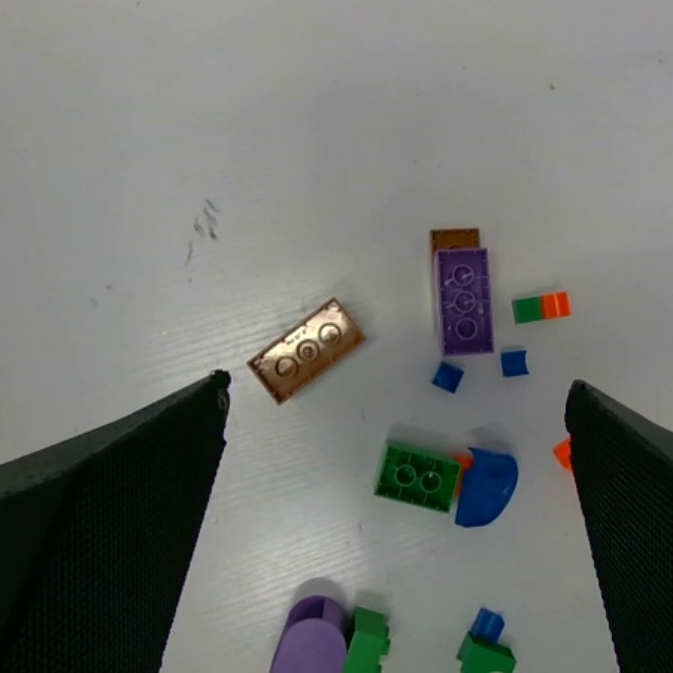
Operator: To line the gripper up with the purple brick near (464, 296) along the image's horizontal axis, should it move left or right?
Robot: right
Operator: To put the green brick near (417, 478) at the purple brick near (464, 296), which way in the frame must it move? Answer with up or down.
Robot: up
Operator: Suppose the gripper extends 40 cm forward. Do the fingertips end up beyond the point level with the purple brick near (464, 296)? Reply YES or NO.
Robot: YES
